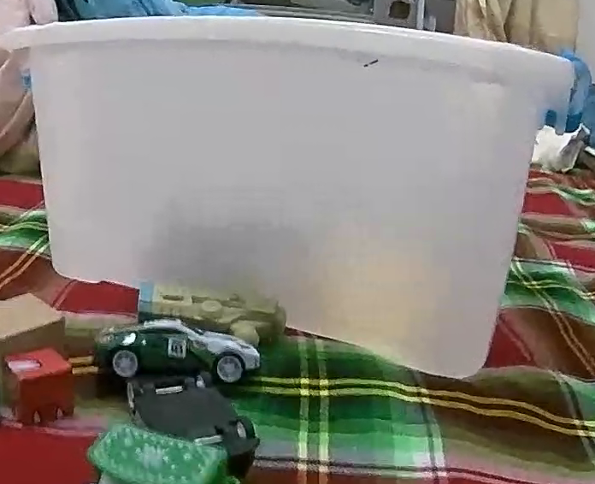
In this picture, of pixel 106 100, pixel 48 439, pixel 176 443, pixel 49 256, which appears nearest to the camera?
pixel 176 443

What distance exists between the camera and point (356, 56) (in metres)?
0.239

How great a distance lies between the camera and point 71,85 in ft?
0.954

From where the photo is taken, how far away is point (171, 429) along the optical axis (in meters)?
0.183

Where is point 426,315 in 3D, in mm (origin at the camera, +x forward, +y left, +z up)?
(265, -55, -29)

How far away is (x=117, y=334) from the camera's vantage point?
8.77 inches

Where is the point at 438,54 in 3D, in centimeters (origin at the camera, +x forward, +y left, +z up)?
(22.6, -5.4, 7.0)

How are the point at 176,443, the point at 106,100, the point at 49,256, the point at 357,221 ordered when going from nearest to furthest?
the point at 176,443 → the point at 357,221 → the point at 106,100 → the point at 49,256

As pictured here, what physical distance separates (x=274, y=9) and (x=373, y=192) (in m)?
2.063

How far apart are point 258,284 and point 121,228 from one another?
0.076 metres

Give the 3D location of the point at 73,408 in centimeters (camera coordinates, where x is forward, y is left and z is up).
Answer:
(20.8, 7.8, -5.8)

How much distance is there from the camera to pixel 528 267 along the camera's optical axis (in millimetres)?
427

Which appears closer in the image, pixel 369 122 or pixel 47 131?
pixel 369 122

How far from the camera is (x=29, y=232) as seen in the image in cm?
38.9

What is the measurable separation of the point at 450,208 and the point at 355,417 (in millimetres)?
89

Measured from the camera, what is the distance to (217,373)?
0.743 feet

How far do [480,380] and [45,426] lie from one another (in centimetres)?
17.7

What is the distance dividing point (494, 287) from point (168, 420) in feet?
0.470

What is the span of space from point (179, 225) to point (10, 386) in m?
0.118

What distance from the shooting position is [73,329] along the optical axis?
26.4 cm

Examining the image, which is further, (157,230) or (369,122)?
(157,230)

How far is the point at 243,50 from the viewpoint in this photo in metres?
0.254

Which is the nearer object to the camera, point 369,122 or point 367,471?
point 367,471
